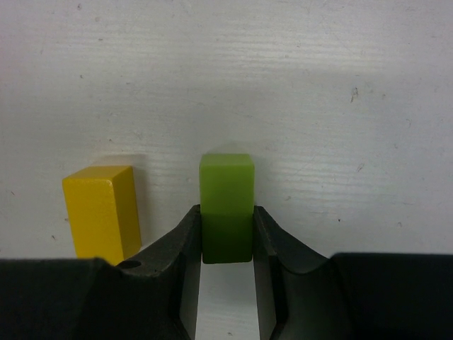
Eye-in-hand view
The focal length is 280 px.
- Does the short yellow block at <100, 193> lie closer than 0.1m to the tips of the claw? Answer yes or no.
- Yes
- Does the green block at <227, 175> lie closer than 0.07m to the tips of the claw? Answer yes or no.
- Yes
